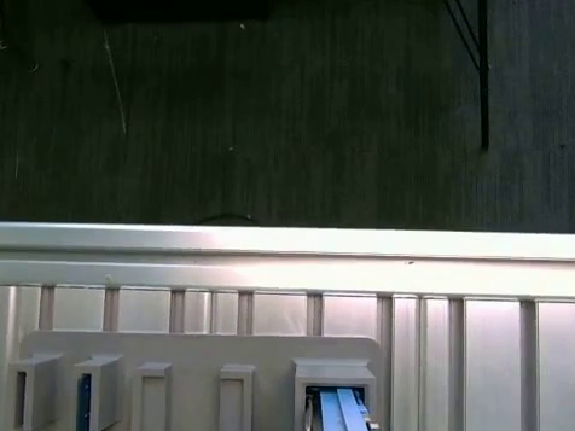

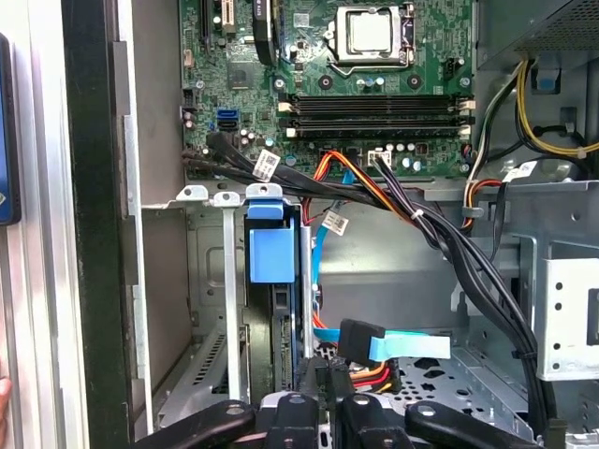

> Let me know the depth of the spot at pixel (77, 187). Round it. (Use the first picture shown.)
109 cm
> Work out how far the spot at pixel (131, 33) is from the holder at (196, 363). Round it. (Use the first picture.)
104 cm
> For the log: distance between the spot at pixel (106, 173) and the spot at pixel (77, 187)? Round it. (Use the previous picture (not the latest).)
8 cm
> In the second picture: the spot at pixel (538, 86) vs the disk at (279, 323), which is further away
the spot at pixel (538, 86)
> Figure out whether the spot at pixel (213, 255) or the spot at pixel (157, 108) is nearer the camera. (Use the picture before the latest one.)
the spot at pixel (213, 255)
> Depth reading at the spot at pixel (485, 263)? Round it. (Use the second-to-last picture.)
27 cm
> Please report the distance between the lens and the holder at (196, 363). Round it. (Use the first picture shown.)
25 cm
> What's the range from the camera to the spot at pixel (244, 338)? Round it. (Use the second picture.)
19 cm
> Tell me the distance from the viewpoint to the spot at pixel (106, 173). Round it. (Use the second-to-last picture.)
109 cm
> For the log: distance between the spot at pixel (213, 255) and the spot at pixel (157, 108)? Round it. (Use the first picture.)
91 cm
